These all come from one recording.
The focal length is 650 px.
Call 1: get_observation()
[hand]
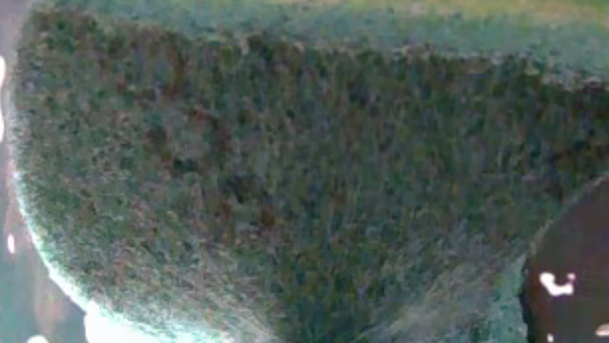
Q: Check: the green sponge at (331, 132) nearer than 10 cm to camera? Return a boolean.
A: true
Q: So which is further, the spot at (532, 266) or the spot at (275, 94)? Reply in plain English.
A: The spot at (532, 266) sits farther back.
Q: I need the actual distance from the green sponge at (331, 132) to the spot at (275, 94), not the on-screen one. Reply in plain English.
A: My estimate is 0.8 cm.
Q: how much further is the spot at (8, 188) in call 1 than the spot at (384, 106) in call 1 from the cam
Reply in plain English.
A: Approximately 3.3 cm.
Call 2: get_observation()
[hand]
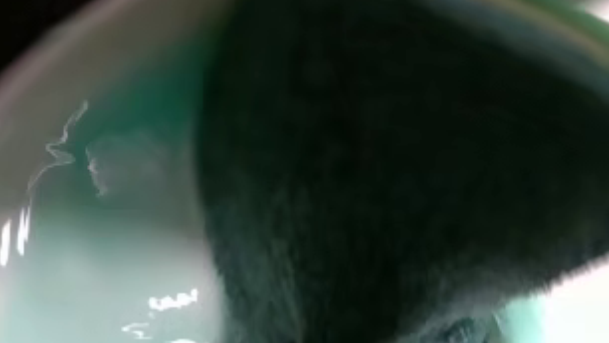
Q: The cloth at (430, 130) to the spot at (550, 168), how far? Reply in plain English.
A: Around 1.9 cm, point to point.
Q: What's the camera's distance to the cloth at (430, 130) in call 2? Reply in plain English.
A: It's roughly 8.8 cm from the lens.
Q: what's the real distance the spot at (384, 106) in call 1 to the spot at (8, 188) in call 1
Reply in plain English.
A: About 6.5 cm.
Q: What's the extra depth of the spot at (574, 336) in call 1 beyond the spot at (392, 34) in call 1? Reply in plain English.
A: 3.9 cm farther.
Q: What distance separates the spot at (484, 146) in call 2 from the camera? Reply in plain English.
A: Roughly 8.9 cm from the viewpoint.
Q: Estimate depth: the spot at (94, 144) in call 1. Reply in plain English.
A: 8.0 cm or so.
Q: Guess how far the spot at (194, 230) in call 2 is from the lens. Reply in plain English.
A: That's 10.5 cm.
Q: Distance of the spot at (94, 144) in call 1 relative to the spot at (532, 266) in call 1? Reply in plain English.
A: Best guess: 6.8 cm.
